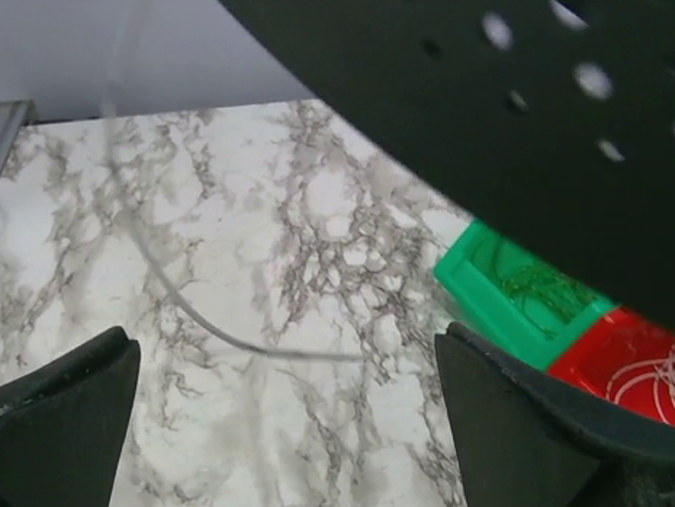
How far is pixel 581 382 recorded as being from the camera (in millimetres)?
376

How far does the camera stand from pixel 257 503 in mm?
357

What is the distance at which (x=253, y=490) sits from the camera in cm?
36.4

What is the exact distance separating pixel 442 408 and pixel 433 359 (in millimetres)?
44

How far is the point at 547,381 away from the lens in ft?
0.332

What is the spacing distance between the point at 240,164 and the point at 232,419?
314mm

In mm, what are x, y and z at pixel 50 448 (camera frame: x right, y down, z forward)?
(-50, 34, 96)

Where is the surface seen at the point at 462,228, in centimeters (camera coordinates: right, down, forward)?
(11.9, -2.4, 55.5)

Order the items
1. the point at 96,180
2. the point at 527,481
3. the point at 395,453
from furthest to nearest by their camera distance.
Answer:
1. the point at 96,180
2. the point at 395,453
3. the point at 527,481

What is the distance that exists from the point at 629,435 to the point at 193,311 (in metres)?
0.428

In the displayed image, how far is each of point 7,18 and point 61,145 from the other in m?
0.167

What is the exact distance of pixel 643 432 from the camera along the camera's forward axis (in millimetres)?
78

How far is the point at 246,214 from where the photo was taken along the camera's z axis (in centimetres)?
56.5

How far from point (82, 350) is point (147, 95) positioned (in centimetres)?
69.3

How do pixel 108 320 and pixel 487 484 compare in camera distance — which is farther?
pixel 108 320

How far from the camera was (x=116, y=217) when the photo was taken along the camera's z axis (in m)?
0.558

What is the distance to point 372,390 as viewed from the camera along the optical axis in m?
0.422

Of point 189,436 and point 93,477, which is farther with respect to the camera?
point 189,436

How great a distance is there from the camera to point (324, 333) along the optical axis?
0.459 m

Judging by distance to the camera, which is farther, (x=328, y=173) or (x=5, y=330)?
(x=328, y=173)

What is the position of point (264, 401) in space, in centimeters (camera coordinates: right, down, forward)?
(-5.3, 10.8, 41.2)

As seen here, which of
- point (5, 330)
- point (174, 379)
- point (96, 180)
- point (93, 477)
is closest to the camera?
point (93, 477)

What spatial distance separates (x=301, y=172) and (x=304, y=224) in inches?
3.44
